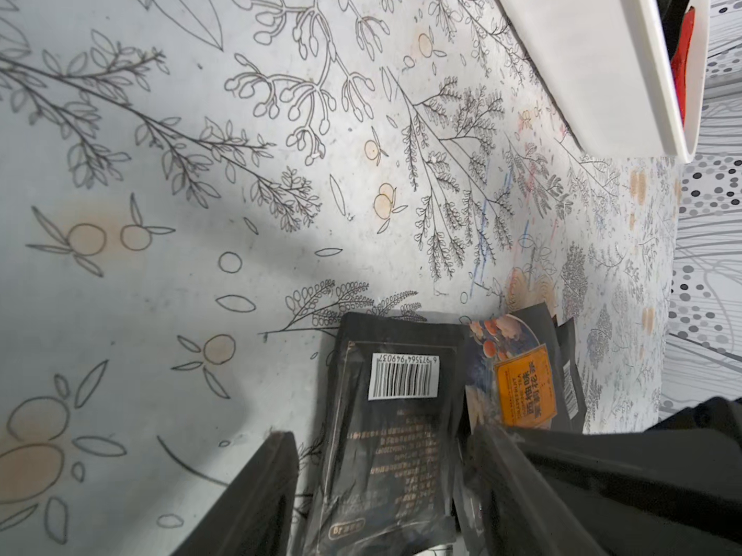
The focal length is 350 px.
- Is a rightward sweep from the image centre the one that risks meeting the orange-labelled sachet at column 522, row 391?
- yes
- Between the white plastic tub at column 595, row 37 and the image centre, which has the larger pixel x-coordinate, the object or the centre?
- the object
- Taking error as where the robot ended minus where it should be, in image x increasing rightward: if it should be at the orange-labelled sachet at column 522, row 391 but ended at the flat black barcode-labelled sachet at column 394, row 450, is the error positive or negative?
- negative
